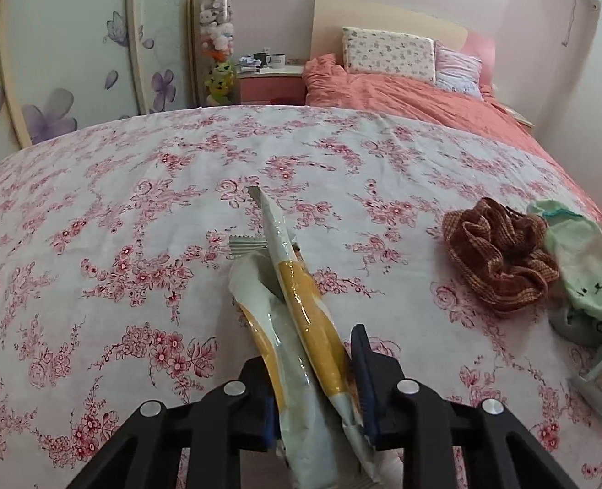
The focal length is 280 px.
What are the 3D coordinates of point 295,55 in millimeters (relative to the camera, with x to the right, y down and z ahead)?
(-65, -1421, 1781)

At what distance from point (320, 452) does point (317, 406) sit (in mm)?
16

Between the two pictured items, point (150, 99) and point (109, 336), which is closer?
point (109, 336)

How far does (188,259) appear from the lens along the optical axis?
15.9 centimetres

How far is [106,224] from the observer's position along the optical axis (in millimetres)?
180

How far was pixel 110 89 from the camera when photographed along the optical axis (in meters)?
0.918

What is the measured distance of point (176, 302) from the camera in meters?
0.139

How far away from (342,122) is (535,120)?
10.336 ft

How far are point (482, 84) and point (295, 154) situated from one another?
7.916 feet

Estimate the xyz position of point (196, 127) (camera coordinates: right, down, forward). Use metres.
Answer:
(-0.122, -0.135, 0.292)

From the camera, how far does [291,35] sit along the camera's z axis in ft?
5.467

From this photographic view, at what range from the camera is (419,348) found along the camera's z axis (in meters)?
0.126

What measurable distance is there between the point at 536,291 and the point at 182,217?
234mm

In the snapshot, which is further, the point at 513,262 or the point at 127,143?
the point at 127,143

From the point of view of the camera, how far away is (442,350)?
12.5 cm

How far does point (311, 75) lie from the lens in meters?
1.443

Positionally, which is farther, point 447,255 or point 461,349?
point 447,255

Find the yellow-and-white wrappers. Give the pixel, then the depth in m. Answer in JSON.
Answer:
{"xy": [291, 334], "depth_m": 0.098}
